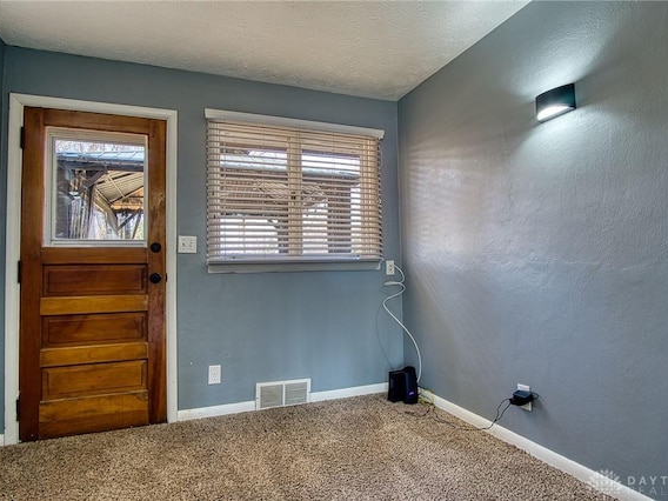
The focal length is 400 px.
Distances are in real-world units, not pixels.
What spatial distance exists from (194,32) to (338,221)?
1509 millimetres

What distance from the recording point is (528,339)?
2078mm

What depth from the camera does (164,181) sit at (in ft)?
8.69

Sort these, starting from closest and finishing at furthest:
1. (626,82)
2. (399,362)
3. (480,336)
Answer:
(626,82)
(480,336)
(399,362)

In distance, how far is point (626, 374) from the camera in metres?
1.62

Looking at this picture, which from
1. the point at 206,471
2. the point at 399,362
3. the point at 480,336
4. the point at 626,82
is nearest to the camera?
the point at 626,82

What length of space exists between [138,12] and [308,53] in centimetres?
95

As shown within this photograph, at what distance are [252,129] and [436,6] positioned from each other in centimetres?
142

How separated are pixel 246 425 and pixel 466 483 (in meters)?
1.36

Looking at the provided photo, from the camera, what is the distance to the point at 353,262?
3064 mm

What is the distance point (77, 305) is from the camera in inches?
97.2

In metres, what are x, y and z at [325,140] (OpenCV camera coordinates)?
(-0.06, -0.83, 3.05)

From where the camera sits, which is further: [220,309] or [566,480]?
[220,309]

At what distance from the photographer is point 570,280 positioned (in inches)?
72.7

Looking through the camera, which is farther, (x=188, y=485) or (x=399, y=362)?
(x=399, y=362)

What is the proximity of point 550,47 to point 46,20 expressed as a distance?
260cm

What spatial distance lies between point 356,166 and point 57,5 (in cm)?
199

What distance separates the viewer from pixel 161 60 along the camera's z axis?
2598 millimetres

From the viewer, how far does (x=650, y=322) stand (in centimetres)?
153

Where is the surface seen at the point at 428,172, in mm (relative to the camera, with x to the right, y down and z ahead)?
(682, -562, 2890)

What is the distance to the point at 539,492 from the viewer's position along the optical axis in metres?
1.69

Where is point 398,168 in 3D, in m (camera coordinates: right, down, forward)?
(0.52, -0.66, 3.25)
